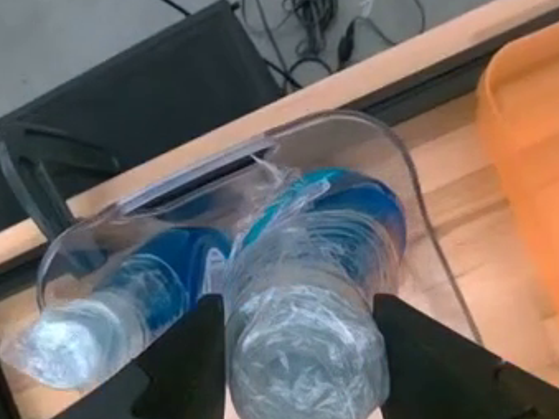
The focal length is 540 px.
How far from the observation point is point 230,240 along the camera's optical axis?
308mm

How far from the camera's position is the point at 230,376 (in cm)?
9.2

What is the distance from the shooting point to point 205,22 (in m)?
0.68

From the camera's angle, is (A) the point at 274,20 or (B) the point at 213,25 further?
(A) the point at 274,20

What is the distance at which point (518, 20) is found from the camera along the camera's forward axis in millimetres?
295

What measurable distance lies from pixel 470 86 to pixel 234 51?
0.43m

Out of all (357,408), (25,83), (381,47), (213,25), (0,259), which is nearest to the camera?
(357,408)

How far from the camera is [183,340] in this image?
81mm

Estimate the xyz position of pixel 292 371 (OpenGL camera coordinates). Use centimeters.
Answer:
(0.2, -2.7, -8.9)

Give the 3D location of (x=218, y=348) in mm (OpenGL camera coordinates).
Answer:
(-10, -22, -84)

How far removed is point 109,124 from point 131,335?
0.57m

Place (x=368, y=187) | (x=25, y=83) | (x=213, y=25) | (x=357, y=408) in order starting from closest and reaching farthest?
(x=357, y=408)
(x=368, y=187)
(x=213, y=25)
(x=25, y=83)

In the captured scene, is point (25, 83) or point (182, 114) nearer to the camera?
point (182, 114)

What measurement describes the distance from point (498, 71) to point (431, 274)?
0.11 metres

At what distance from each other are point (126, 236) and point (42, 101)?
0.56 metres

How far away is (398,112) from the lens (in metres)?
0.30

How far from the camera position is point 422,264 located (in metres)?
0.31

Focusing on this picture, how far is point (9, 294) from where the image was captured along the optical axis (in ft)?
1.10

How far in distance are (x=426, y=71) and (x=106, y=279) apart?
0.20 metres

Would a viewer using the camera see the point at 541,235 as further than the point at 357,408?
Yes

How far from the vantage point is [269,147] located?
22.7 centimetres

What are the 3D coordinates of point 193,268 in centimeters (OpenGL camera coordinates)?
(-3.7, -2.6, -23.0)
